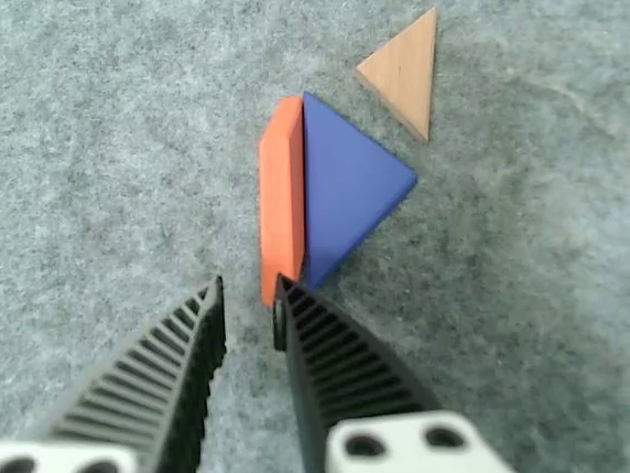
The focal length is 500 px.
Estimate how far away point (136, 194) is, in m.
0.171
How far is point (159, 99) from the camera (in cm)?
17.7
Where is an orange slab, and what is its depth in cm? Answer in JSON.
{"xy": [282, 202], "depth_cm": 13.6}
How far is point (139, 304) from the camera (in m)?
0.166
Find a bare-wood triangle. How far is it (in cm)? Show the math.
Location: (405, 71)
Opposite edges: (357, 68), (433, 74)
Span in the image = √((433 − 357)² + (74 − 68)²) = 76 px
Real span ≈ 2.2 cm
Depth = focal length × real span ÷ span in the image = 500 × 2.2 ÷ 76 = 14.5 cm
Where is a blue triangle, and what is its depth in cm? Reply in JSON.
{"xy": [349, 185], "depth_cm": 14.4}
